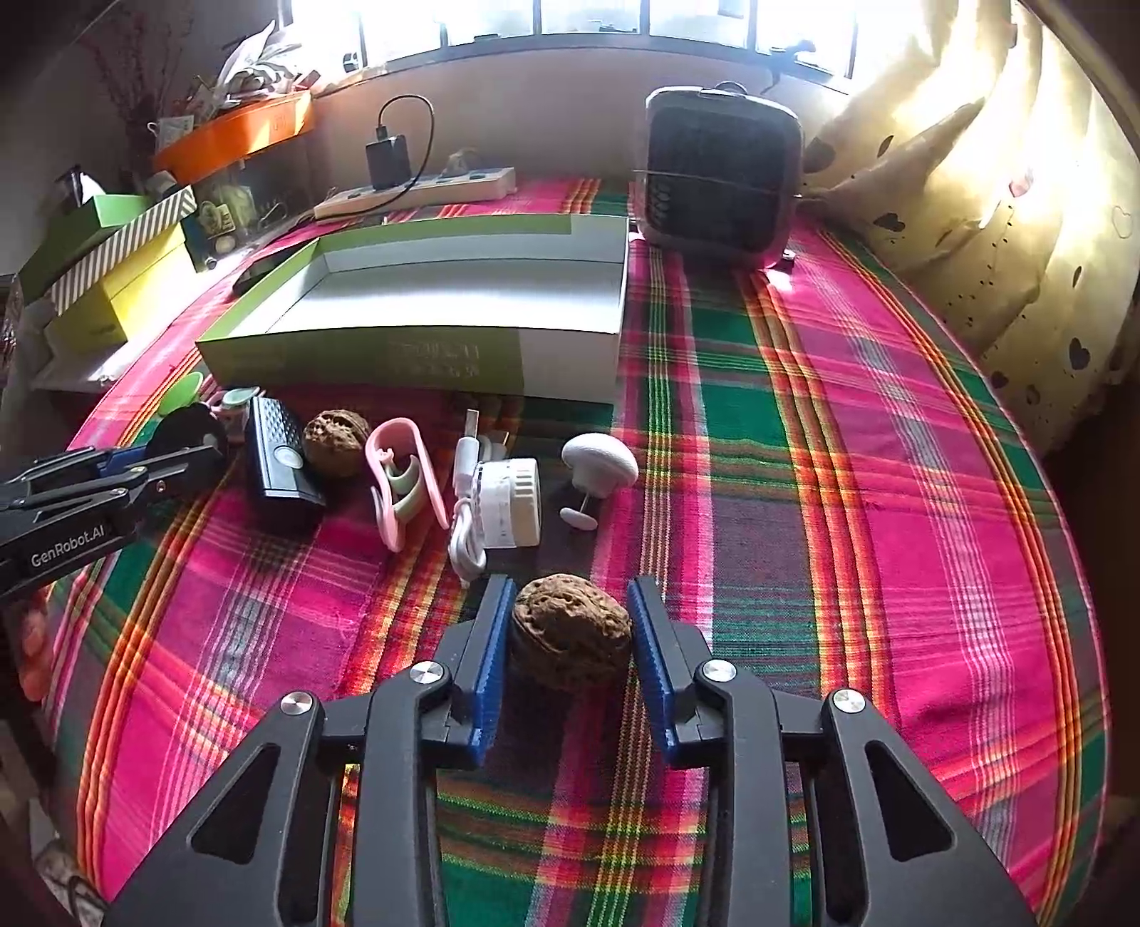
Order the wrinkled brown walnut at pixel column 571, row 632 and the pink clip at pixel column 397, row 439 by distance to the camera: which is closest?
wrinkled brown walnut
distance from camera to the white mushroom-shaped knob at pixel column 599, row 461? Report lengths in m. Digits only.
0.136
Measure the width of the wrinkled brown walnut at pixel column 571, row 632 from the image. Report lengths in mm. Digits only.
29
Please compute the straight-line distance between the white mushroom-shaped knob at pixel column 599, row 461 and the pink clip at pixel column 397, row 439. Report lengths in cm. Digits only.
7.4
